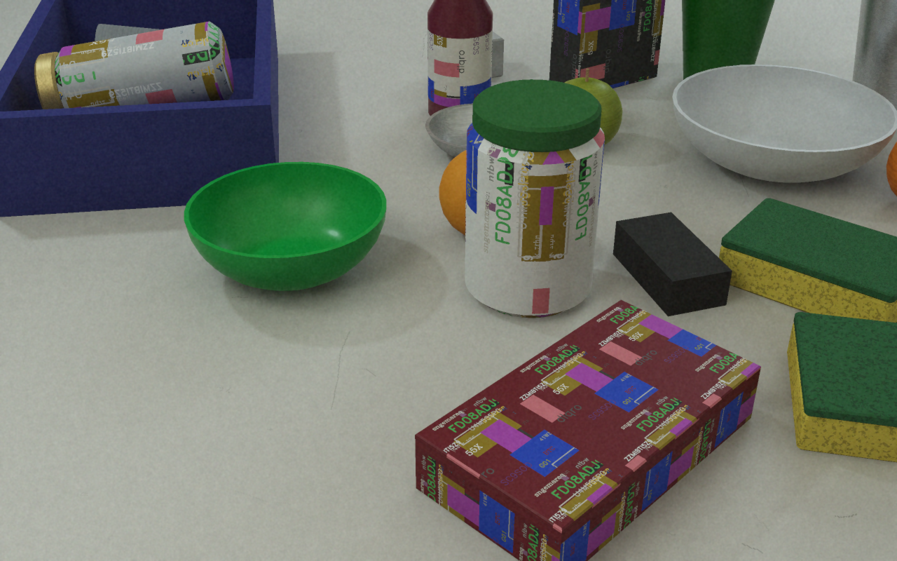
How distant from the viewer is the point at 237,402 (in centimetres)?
58.8

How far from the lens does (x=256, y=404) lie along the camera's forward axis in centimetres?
58.7

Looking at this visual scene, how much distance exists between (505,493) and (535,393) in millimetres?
73

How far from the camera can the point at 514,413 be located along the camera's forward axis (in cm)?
52.5

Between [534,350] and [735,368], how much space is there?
4.85 inches

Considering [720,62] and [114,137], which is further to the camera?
[720,62]

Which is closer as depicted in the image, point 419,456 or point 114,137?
point 419,456

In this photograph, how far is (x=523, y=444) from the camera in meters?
0.505

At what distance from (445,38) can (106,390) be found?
1.365 ft

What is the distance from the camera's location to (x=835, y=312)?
650 mm

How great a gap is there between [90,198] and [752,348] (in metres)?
0.466

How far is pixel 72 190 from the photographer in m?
0.761

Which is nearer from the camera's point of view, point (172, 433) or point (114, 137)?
point (172, 433)

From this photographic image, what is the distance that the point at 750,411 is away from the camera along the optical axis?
1.877ft

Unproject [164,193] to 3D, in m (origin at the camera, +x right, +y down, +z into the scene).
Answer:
(-0.205, -0.063, 0.772)

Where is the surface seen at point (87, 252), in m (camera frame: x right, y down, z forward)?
(-0.244, -0.019, 0.723)

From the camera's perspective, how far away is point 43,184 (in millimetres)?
756
